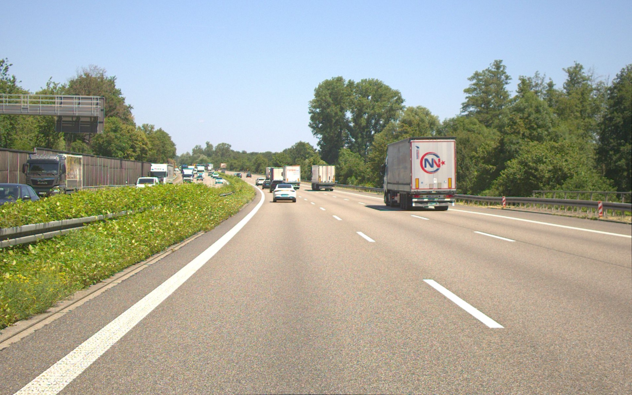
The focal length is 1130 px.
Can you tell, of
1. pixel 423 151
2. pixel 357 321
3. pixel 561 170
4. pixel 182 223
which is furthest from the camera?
pixel 561 170

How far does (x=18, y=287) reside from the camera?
12510 mm

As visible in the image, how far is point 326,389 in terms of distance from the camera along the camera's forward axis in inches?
330

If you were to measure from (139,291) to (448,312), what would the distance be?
4770 mm

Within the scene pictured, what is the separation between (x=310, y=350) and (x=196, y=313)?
10.7 ft

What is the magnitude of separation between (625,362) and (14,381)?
5.04 m

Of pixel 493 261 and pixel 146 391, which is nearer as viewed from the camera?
pixel 146 391

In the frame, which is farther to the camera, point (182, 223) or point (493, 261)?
point (182, 223)

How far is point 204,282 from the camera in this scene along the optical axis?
1717cm

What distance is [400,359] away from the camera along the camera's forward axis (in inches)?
383

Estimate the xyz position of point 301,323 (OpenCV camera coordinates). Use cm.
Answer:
(-13, 143, 1256)

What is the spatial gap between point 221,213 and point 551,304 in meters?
27.1

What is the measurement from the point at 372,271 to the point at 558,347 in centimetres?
907

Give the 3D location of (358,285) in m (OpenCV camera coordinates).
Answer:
(0.67, 1.37, 16.84)

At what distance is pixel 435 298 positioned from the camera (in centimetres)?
1493

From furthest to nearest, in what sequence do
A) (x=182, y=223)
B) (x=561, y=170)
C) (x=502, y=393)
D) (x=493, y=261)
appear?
(x=561, y=170) → (x=182, y=223) → (x=493, y=261) → (x=502, y=393)

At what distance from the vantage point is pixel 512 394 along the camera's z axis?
319 inches

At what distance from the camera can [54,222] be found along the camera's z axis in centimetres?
1991

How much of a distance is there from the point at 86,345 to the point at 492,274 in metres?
9.92

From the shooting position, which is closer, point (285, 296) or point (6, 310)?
point (6, 310)

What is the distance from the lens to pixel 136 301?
567 inches

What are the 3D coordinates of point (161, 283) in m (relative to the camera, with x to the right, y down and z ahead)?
(-2.32, 1.35, 17.16)

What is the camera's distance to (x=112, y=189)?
29.4 metres
